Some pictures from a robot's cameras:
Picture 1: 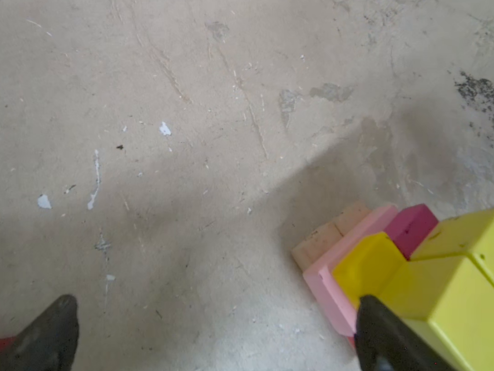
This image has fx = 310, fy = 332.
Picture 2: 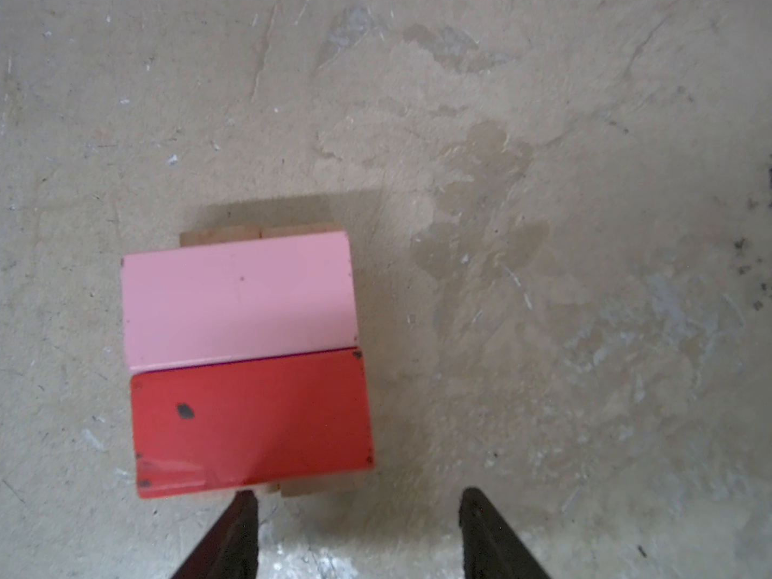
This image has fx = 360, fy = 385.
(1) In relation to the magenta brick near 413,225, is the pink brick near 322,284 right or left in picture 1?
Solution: Left.
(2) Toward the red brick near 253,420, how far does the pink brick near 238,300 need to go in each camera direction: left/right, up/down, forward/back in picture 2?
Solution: 0.5 cm to the right, 2.8 cm down, 0.3 cm back.
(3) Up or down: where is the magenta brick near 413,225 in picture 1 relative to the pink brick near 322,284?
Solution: Up.
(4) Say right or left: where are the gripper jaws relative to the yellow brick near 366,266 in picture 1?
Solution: Left.
